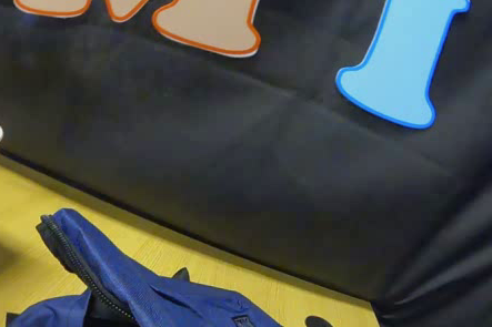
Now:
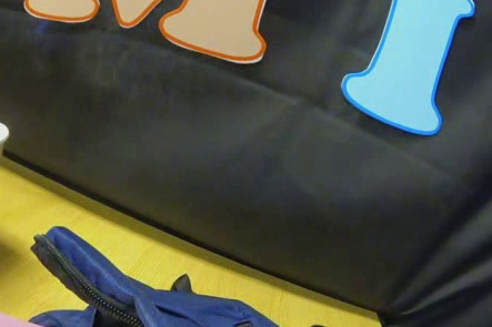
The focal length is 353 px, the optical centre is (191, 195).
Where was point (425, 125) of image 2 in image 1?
[419, 119]
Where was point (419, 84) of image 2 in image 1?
[413, 78]
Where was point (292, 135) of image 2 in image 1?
[286, 129]
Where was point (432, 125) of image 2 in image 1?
[426, 119]
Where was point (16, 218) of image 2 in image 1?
[10, 216]
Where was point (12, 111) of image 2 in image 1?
[4, 107]
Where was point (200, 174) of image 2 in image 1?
[194, 168]
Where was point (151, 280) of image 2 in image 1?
[154, 267]
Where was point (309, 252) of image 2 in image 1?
[303, 243]
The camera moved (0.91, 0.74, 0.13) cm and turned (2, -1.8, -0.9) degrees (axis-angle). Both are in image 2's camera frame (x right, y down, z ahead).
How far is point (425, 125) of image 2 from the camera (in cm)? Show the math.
Match in image 1: (419, 119)
Lens distortion: too large to triangulate
Depth: about 40.9 cm
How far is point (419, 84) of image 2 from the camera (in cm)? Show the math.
Match in image 1: (413, 78)
Lens distortion: too large to triangulate
Depth: about 38.8 cm
